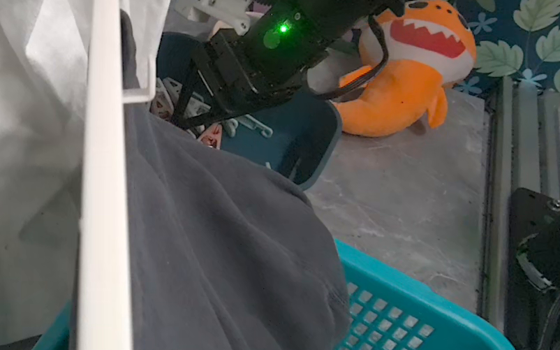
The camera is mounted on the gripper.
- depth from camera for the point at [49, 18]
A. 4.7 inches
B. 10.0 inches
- B
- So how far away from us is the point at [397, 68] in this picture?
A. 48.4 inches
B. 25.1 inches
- B
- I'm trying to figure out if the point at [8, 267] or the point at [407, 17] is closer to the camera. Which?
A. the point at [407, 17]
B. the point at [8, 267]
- B
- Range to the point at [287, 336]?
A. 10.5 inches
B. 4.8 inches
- A
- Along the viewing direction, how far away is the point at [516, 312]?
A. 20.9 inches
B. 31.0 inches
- A
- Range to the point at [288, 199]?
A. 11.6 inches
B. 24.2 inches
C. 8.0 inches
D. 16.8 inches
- A
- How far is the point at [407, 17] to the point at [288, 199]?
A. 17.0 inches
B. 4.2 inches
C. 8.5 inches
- A
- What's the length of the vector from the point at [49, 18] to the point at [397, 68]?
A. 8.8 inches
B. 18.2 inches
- B
